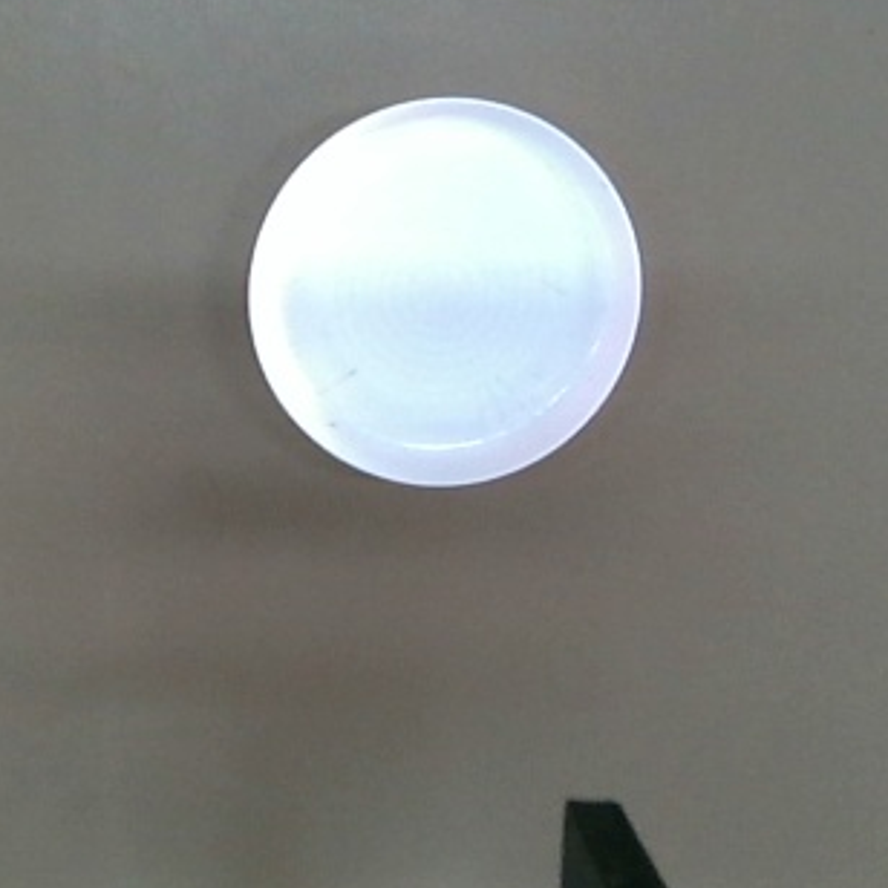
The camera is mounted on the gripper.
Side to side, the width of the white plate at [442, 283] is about 0.186m.
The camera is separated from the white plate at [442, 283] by 0.541m.
